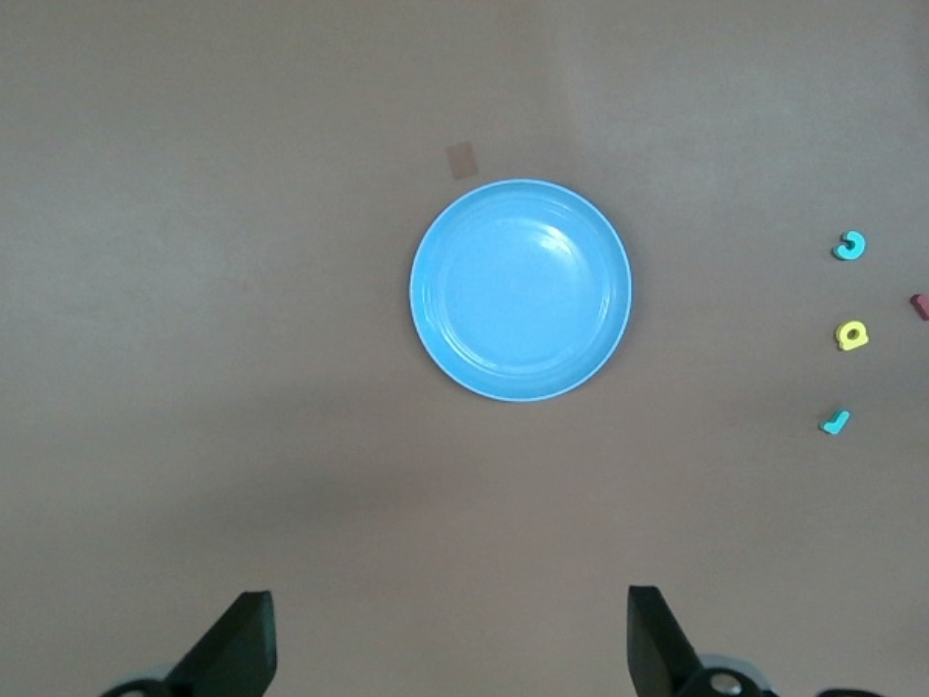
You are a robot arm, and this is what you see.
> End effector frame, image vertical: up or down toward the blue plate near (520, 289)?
Up
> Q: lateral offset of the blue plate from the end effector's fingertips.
3.6 centimeters right
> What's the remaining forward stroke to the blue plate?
39.7 centimeters
